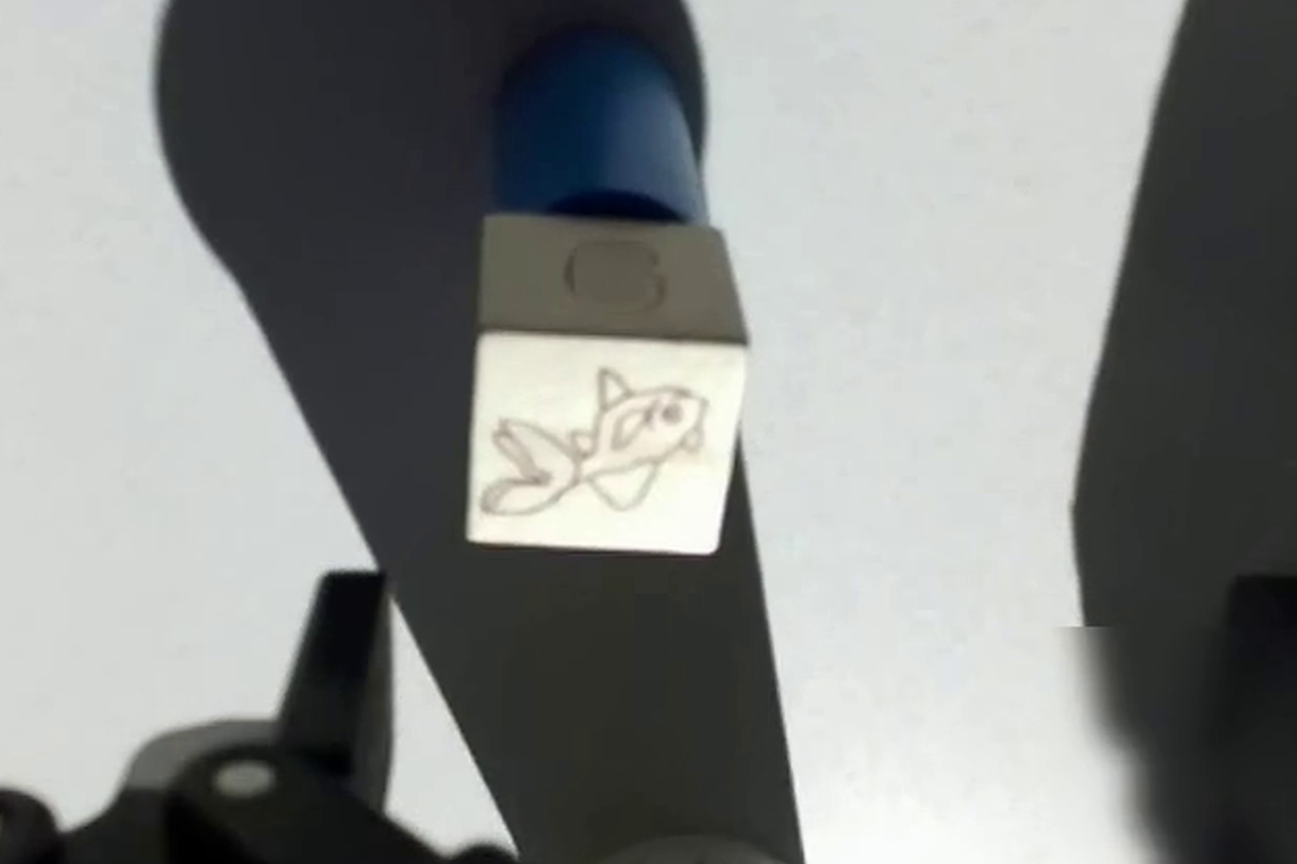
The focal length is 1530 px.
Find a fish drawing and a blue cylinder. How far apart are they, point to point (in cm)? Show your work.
Fish drawing: at (608, 459), depth ~ 17.6 cm
Blue cylinder: at (590, 115), depth ~ 21.3 cm
Difference across the image ~ 4.8 cm
Depth difference = 21.3 - 17.6 = 3.7 cm
Total distance = sqrt(difference across the image**2 + depth difference**2) = sqrt(4.8**2 + 3.7**2) = 6.1 cm
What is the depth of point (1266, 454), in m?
0.28
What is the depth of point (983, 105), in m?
0.24
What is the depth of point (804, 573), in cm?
30.1
